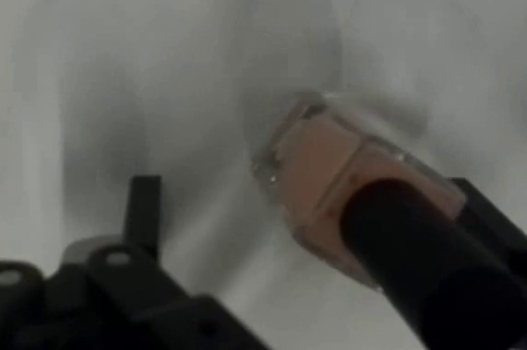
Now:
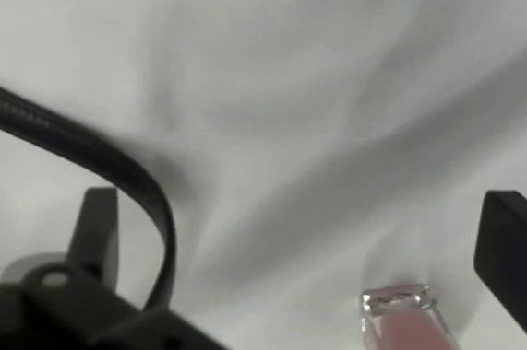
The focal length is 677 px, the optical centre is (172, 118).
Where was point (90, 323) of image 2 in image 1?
on the gripper
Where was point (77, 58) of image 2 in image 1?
out of view
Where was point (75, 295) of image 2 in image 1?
on the gripper
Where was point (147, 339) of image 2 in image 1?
on the gripper
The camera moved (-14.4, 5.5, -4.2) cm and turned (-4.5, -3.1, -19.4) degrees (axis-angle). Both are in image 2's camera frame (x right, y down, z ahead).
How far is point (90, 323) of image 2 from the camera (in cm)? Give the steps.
Same point in image 1: it moves with the camera, so can't triangulate
Estimated depth ≈ 10.0 cm
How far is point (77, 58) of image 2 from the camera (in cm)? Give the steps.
Same point in image 1: out of view, so can't triangulate
Estimated depth ≈ 24.1 cm
